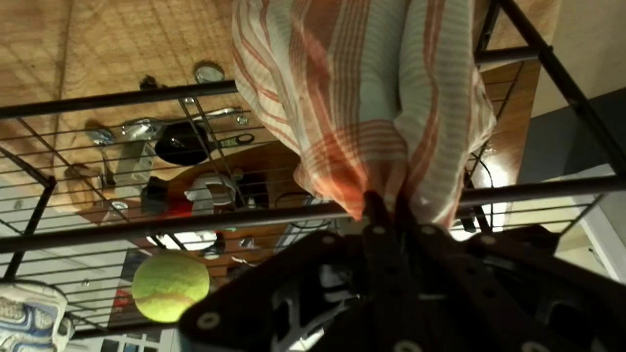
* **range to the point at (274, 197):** 0.822 m.
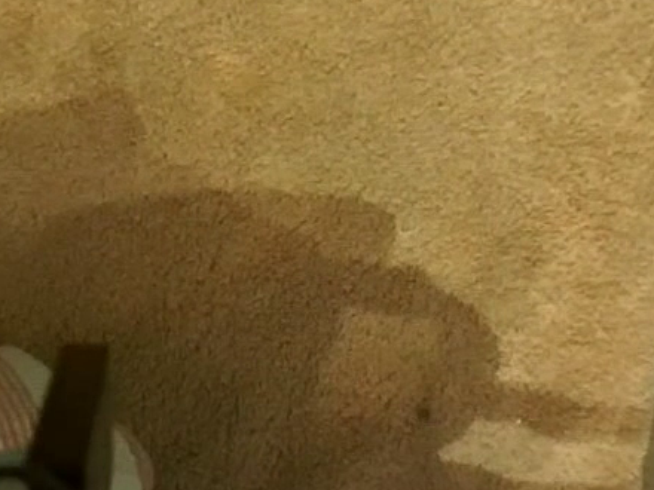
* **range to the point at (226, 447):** 0.486 m.
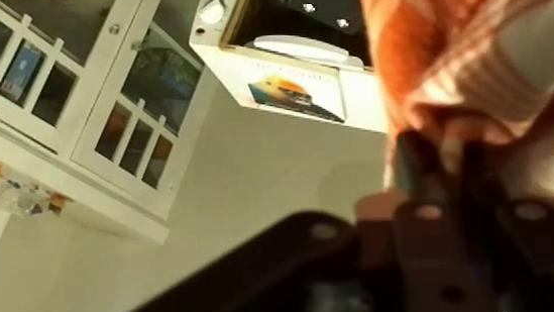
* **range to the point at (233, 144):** 2.785 m.
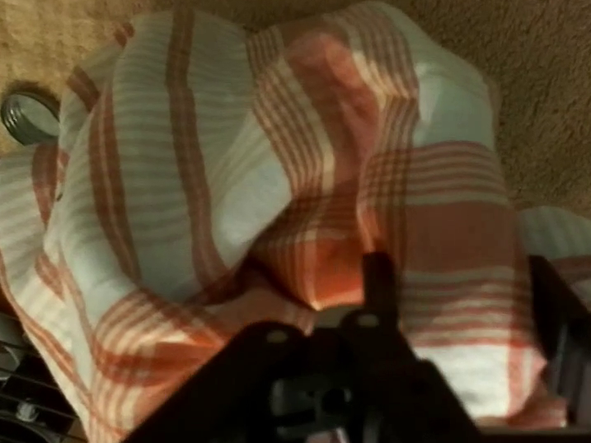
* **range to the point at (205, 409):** 0.098 m.
